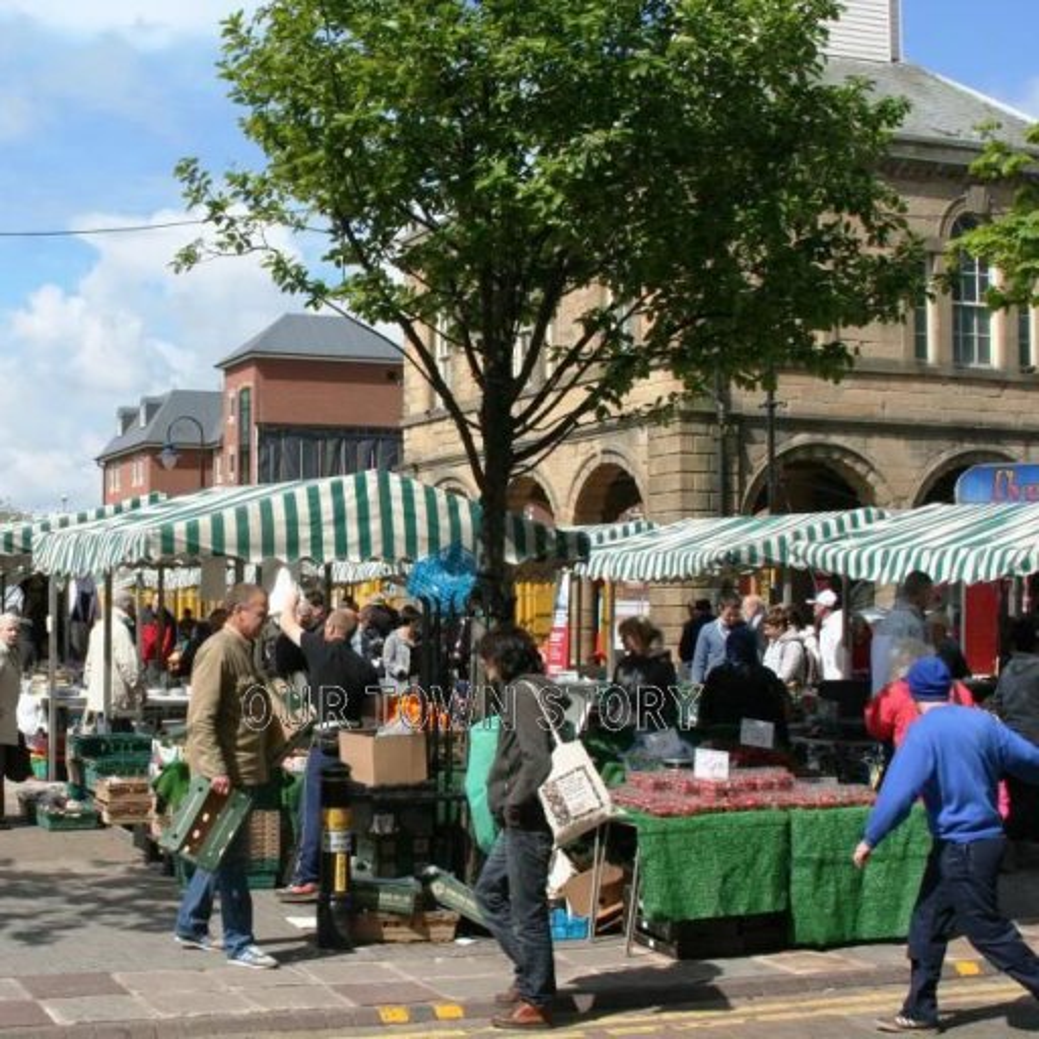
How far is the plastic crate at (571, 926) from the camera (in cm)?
996.1
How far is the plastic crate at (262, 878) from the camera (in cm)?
1135.2
